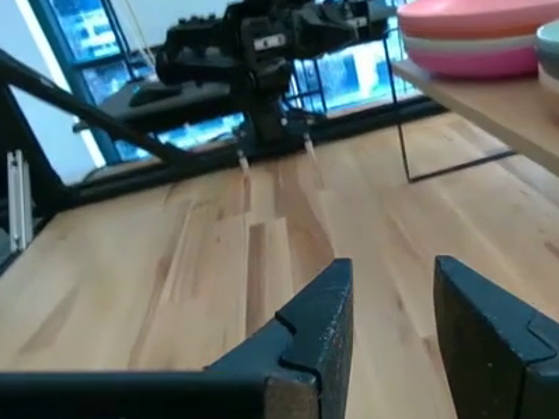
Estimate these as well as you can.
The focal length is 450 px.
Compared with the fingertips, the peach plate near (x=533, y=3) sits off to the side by 4 inches right.
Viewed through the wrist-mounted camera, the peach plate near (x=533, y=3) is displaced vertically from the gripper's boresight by 3 inches up.
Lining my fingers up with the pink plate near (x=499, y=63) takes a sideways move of 4 inches right.
